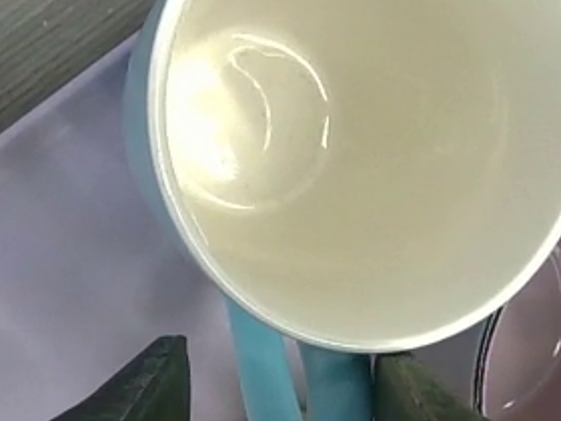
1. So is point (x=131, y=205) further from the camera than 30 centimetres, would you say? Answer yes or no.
No
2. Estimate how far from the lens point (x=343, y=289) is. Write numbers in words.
Sixteen centimetres
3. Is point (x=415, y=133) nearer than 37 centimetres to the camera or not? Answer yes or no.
Yes
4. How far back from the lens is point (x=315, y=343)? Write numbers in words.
Thirteen centimetres
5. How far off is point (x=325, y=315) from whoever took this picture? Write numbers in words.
Fourteen centimetres
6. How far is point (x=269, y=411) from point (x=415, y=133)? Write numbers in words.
Seven centimetres
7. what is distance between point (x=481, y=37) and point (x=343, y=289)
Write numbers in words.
Six centimetres
